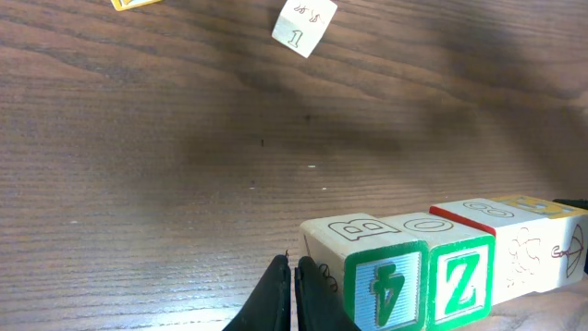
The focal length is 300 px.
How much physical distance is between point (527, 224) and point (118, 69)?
0.722 feet

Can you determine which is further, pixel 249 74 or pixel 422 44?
pixel 422 44

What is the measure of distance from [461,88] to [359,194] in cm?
14.0

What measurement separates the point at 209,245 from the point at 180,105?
89 mm

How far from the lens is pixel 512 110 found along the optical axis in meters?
0.276

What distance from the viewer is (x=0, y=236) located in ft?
0.510

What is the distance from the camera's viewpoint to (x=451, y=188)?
24.4cm

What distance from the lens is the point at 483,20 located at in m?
0.280

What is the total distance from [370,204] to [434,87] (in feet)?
0.387

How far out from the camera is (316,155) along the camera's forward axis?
213mm

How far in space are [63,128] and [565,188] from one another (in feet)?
1.346

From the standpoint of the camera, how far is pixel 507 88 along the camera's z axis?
0.278m

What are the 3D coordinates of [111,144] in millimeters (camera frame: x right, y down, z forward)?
(-107, -12, 176)

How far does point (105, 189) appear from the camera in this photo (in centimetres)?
17.2

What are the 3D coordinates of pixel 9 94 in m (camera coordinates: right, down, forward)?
(-0.156, -0.039, 0.164)

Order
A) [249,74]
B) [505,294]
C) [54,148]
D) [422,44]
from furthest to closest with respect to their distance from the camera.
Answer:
1. [422,44]
2. [249,74]
3. [54,148]
4. [505,294]

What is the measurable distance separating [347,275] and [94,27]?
0.668 feet

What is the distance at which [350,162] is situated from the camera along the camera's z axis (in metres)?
0.220

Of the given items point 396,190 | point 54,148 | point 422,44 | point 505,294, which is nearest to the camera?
point 505,294

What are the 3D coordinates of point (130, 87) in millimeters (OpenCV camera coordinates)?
(-100, -48, 183)

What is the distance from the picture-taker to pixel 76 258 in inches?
6.43

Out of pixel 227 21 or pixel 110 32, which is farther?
pixel 227 21

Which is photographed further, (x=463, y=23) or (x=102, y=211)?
(x=463, y=23)
